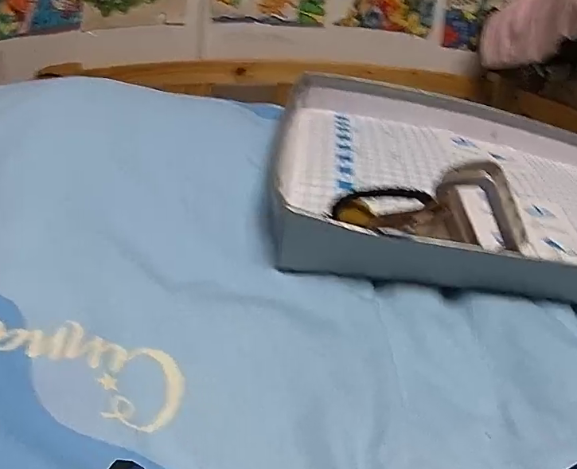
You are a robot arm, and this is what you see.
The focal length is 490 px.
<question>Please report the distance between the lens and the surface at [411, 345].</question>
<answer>Approx. 8.6 in</answer>
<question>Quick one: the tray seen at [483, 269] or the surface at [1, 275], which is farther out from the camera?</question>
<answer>The tray seen at [483, 269]</answer>
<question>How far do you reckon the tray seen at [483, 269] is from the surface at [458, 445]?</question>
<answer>Approx. 4.1 in</answer>
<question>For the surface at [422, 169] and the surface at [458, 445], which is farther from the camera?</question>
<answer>The surface at [422, 169]</answer>
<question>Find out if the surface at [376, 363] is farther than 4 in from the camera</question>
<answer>Yes</answer>
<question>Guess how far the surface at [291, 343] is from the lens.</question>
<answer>Approx. 8.3 in</answer>
